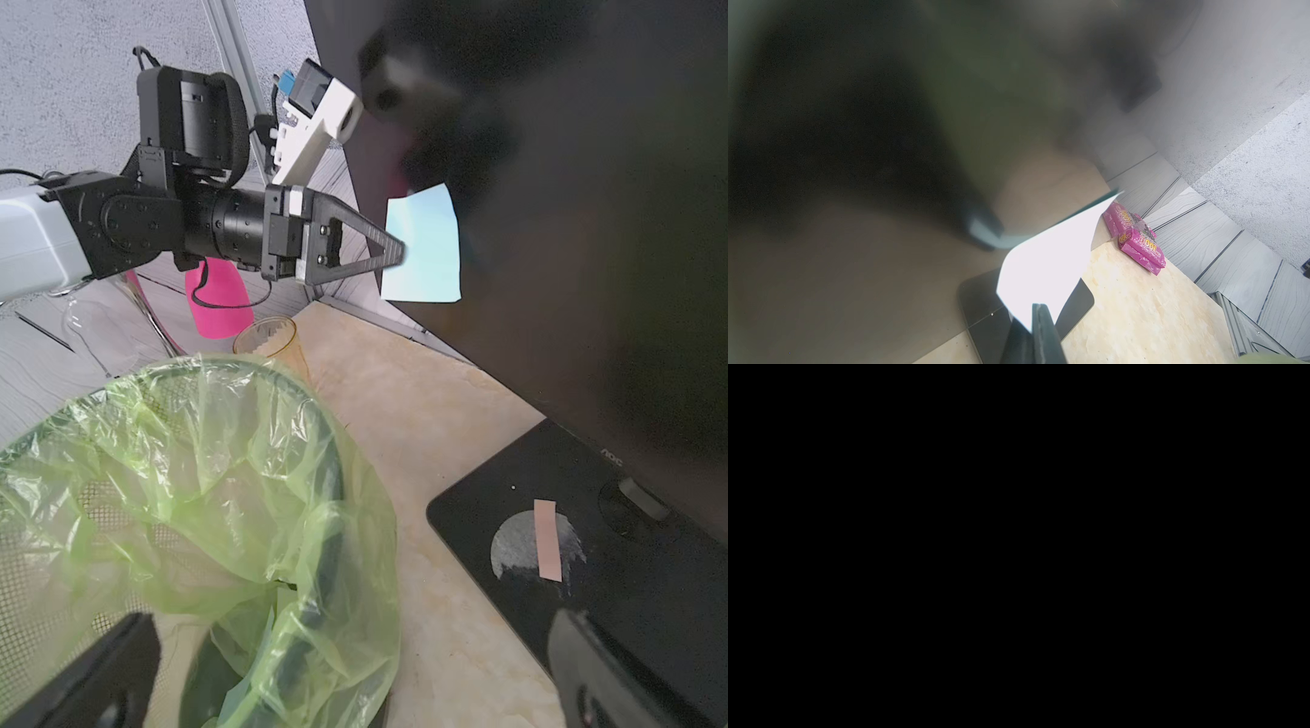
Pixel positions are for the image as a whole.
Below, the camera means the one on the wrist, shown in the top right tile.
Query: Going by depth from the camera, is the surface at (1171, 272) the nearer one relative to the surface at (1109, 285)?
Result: No.
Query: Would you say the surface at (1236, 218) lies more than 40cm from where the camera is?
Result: Yes.
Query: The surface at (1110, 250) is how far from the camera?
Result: 57.5cm.
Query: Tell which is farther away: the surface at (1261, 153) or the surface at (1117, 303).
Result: The surface at (1261, 153).
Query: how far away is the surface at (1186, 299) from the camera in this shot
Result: 60.0cm.
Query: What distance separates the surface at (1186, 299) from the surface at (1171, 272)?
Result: 8.2cm.
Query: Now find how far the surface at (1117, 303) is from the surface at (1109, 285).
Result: 3.8cm.
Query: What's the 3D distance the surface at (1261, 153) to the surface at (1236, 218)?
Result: 19.4cm.
